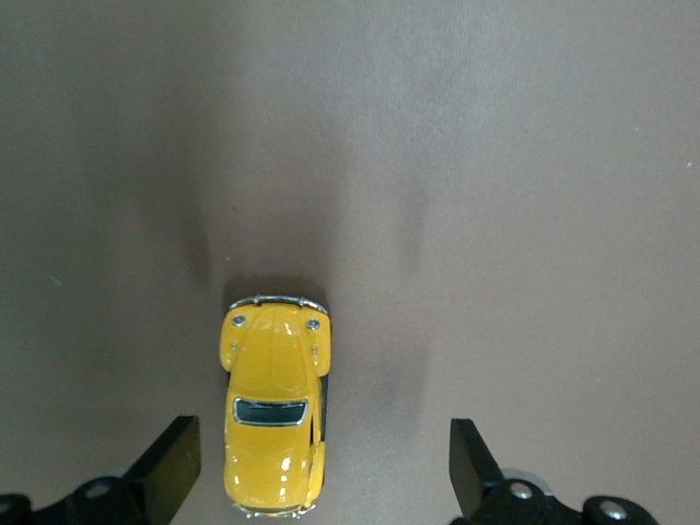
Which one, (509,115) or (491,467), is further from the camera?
(509,115)

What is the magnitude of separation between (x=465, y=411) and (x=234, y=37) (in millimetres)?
197

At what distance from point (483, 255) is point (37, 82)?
0.196 metres

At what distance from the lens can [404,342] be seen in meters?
0.200

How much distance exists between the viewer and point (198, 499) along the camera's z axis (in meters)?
0.218

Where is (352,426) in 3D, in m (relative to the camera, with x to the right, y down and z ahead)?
(0.000, 0.079, 0.210)

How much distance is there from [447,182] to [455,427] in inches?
3.89

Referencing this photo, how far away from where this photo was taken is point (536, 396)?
21.0cm

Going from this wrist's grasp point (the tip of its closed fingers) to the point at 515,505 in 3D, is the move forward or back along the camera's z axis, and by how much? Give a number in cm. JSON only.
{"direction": "back", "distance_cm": 6.7}

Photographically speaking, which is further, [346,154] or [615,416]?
[615,416]

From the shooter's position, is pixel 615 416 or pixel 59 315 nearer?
pixel 59 315

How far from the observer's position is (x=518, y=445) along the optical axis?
21.7 centimetres

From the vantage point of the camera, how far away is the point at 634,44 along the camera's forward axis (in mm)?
170

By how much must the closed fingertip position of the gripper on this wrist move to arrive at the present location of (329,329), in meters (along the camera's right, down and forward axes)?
(0.000, -0.036, 0.016)

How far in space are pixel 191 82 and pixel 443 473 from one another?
0.218 metres

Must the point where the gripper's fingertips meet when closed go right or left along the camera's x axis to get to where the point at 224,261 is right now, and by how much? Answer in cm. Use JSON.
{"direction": "left", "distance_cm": 4.6}

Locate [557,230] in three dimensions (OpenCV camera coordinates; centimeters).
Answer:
(9.1, -1.7, 18.9)

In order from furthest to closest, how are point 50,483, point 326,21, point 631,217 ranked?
point 50,483
point 631,217
point 326,21

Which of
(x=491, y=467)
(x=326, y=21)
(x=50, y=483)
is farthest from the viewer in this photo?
(x=50, y=483)

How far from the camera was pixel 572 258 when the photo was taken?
0.631 ft

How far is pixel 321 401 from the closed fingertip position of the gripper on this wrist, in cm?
1.8

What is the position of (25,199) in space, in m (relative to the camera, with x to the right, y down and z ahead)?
(-0.138, -0.029, 0.177)

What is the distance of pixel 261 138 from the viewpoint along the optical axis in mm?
174

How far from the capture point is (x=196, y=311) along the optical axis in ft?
0.630

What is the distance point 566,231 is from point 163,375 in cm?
19.7

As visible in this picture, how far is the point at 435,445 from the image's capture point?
0.706ft

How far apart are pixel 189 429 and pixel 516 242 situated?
0.498 ft
